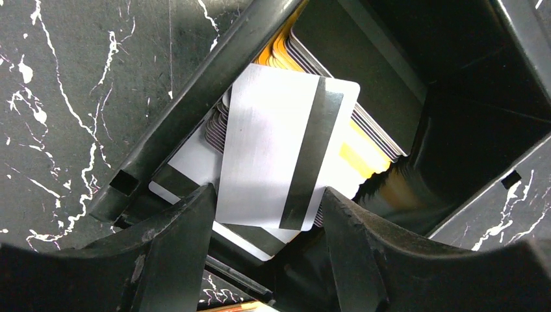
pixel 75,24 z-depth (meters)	0.134
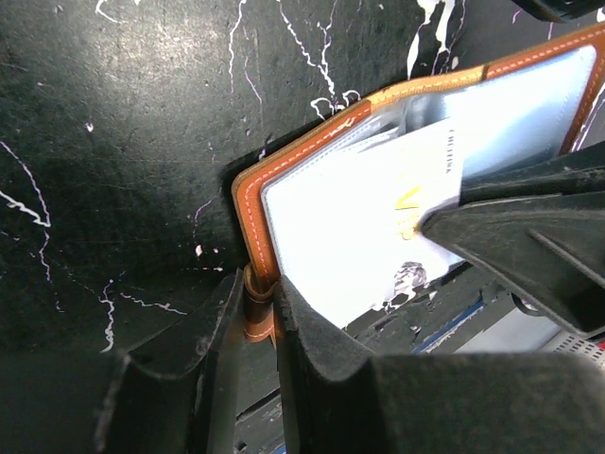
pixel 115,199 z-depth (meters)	0.102
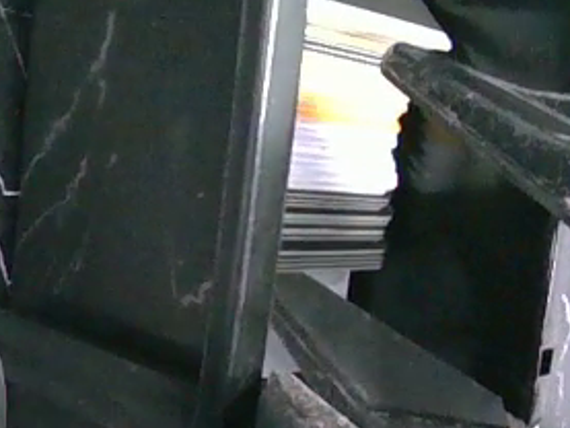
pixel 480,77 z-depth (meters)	0.185
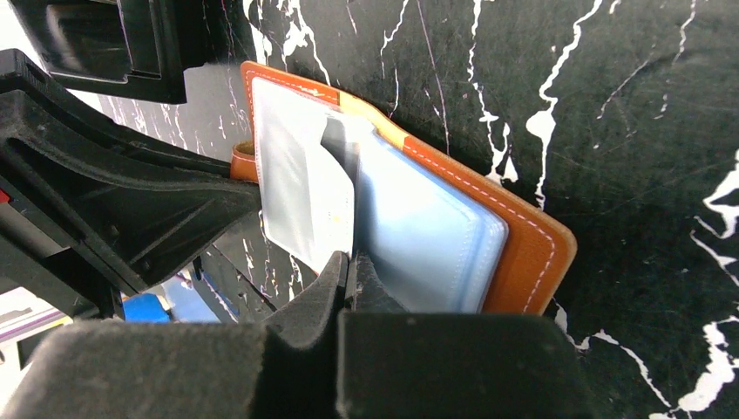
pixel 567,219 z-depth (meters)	0.097
